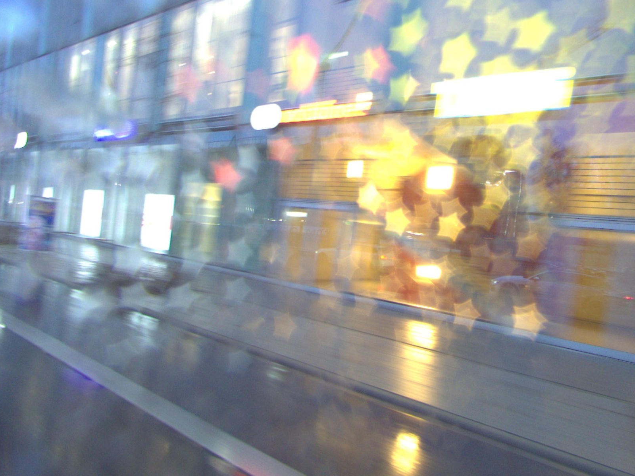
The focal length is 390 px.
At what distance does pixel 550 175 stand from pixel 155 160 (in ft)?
27.0

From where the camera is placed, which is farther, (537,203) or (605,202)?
(537,203)

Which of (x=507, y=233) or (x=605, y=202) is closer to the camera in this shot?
(x=605, y=202)

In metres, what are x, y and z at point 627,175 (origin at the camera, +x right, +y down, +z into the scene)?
(5.37, -1.05, 6.58)

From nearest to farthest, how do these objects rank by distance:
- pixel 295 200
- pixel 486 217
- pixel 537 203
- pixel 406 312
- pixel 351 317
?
pixel 537 203 < pixel 486 217 < pixel 406 312 < pixel 351 317 < pixel 295 200

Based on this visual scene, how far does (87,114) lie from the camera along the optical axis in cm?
1847

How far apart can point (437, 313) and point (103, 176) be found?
50.3 feet

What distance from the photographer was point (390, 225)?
32.7 ft

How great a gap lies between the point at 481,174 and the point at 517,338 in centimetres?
336

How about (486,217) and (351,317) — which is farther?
(351,317)

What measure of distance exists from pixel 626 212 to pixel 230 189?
10.2m

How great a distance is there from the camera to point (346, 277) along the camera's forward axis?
10.1m

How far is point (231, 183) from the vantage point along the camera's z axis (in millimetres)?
12760

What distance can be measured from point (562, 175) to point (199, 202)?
35.5 ft

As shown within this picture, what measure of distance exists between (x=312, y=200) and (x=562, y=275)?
6.08m

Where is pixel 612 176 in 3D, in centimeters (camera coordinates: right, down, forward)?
(525, -106, 677)

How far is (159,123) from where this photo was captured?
8.46 metres

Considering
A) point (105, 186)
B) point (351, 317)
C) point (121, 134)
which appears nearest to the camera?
point (351, 317)

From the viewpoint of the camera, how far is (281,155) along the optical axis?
11.6 meters

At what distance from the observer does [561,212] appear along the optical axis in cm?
728

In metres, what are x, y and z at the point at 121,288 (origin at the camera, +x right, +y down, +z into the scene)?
(-4.01, 1.01, 8.19)

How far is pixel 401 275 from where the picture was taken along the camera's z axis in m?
12.1

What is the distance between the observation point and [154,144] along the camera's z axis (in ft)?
29.2
